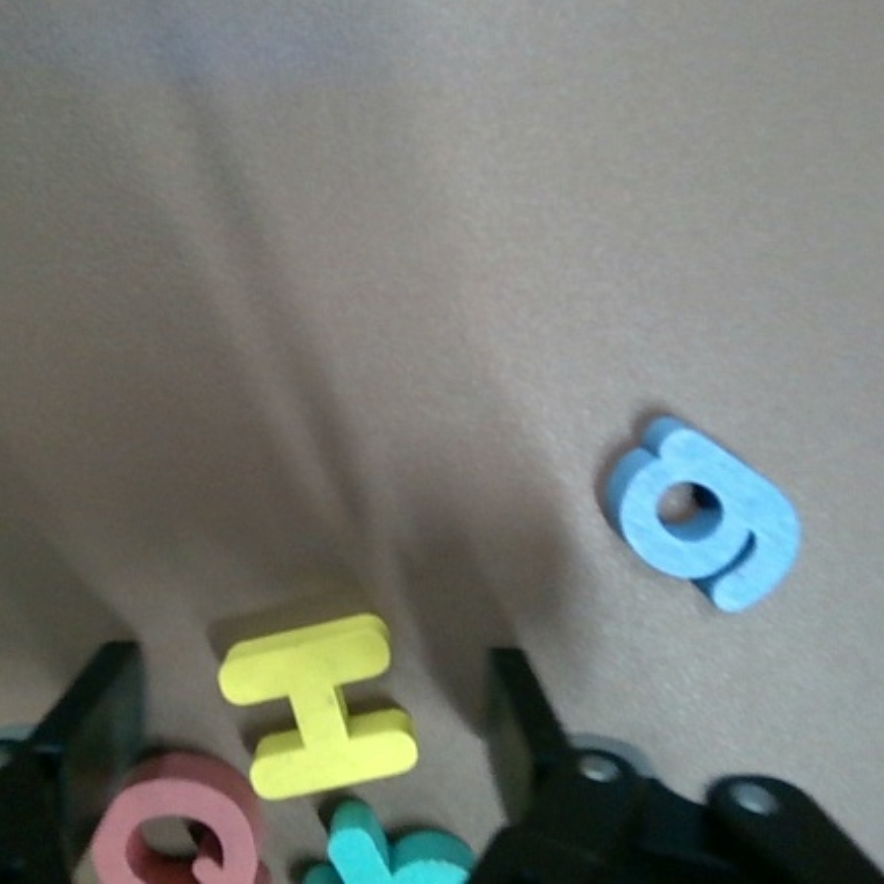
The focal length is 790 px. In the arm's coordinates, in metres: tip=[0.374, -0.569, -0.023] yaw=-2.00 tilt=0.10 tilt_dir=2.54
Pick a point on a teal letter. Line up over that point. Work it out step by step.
Teal letter: at (388, 856)
Spot straight below the gripper: (315, 703)
Offset right in the image: about 0.015 m
Offset up in the image: about -0.023 m
Image right, in the arm's axes = (cos(yaw), sin(yaw)) = (cos(-2.00), sin(-2.00)) = (-0.416, -0.909)
Image up, in the arm's axes = (-sin(yaw), cos(yaw)) = (0.909, -0.416)
Move = offset right * image right + offset up * image up = 0.015 * (-0.416, -0.909) + (-0.023) * (0.909, -0.416) = (-0.027, -0.004) m
New position = tip + move = (0.374, -0.569) + (-0.027, -0.004) = (0.347, -0.573) m
Length of the move = sqrt((-0.027)^2 + (-0.004)^2) = 0.027 m
Lined up before the move (within 0.02 m)? 0.027 >= 0.02, so no
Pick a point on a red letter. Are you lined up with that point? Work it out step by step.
Red letter: at (183, 834)
Spot straight below the gripper: (315, 703)
Offset right in the image: about -0.026 m
Offset up in the image: about -0.022 m
Image right, in the arm's axes = (cos(yaw), sin(yaw)) = (cos(-2.00), sin(-2.00)) = (-0.416, -0.909)
Image up, in the arm's axes = (-sin(yaw), cos(yaw)) = (0.909, -0.416)
Move = offset right * image right + offset up * image up = -0.026 * (-0.416, -0.909) + (-0.022) * (0.909, -0.416) = (-0.009, 0.033) m
New position = tip + move = (0.374, -0.569) + (-0.009, 0.033) = (0.365, -0.536) m
Length of the move = sqrt((-0.009)^2 + 0.033^2) = 0.034 m
Lined up (within 0.02 m)? 0.034 >= 0.02, so no
